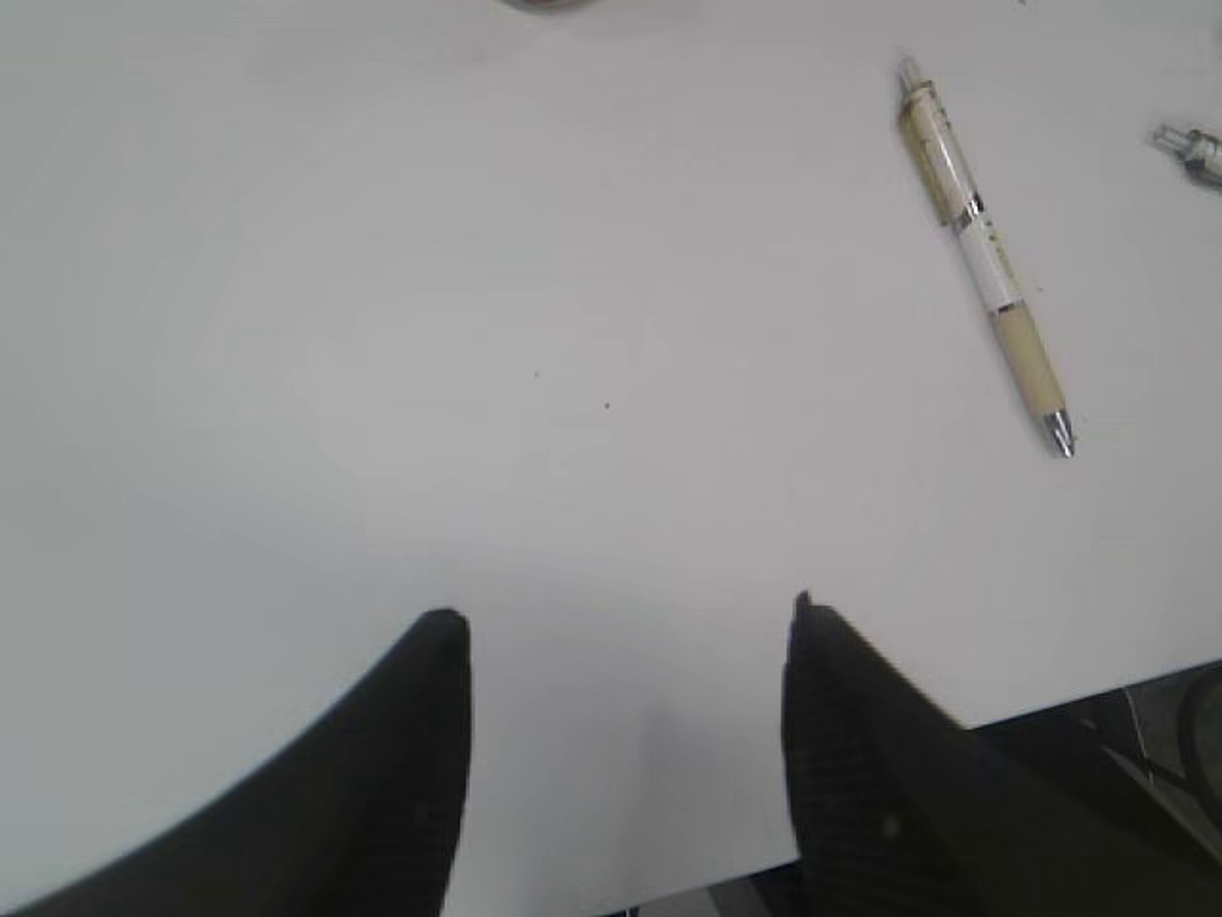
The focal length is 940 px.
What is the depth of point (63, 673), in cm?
29.4
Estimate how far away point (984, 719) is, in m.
0.314
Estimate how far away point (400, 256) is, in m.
0.316
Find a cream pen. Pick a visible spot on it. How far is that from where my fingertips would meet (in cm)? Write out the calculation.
Where the fingertips would meet: at (629, 675), depth: about 12.0 cm
Cream pen: at (980, 249), depth: about 32.4 cm
Forward = object depth - fingertip depth = 32.4 - 12.0 = 20.4 cm
Right of the fingertips: about 12.4 cm
Down from the fingertips: about -9.3 cm
Total distance = sqrt(forward^2 + right^2 + down^2) = sqrt(20.4^2 + 12.4^2 + (-9.3)^2) = 25.6 cm
